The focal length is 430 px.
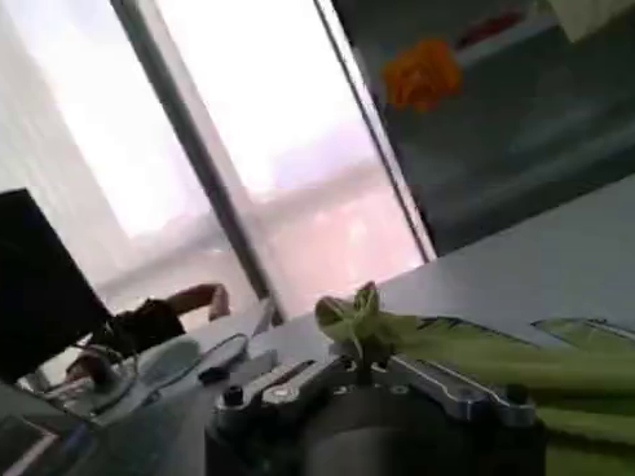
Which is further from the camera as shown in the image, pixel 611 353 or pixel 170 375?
pixel 170 375

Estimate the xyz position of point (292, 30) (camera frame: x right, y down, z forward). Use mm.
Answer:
(-90, -778, 1609)

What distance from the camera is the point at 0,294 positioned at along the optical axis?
2.498ft

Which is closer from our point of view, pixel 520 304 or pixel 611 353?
pixel 611 353

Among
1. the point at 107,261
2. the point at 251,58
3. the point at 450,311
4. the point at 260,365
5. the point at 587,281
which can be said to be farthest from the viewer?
the point at 107,261

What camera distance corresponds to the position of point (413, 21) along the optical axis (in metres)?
1.41

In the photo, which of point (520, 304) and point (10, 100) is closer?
point (520, 304)

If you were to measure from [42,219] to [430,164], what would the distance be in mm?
1130

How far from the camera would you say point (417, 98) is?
3.531 feet

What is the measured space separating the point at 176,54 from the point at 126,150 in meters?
0.45

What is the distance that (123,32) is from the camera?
5.639 ft

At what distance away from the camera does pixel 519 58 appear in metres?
1.36

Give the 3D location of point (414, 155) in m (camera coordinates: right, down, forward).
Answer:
(0.335, -0.282, 1.460)

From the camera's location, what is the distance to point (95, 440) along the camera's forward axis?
1.697 ft

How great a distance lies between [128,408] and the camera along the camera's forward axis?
0.62 metres

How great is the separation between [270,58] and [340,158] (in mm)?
462

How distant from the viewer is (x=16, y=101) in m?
1.81

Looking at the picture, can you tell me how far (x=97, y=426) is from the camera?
0.57 meters

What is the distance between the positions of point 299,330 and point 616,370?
1.357 feet

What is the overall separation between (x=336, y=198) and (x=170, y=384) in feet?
3.89

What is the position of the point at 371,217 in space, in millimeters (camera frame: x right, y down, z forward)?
(221, -81, 1718)

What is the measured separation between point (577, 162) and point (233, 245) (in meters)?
1.29

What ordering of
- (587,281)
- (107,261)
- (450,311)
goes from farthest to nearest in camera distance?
(107,261) → (450,311) → (587,281)
